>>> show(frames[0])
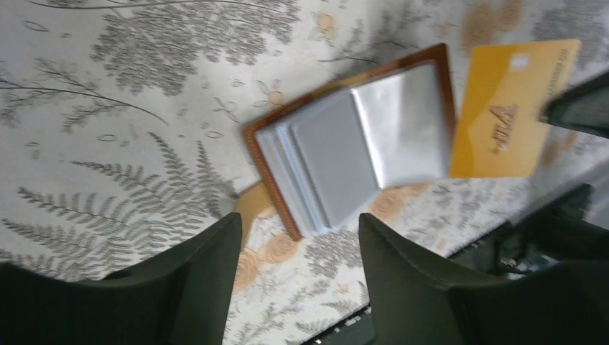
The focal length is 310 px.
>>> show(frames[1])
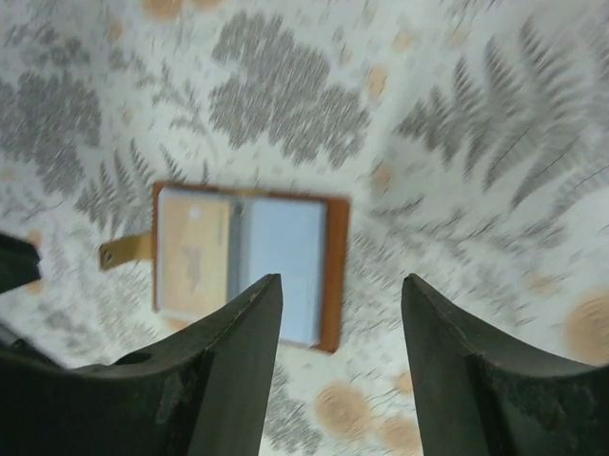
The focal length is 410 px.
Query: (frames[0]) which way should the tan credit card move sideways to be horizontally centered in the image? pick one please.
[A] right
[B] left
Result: B
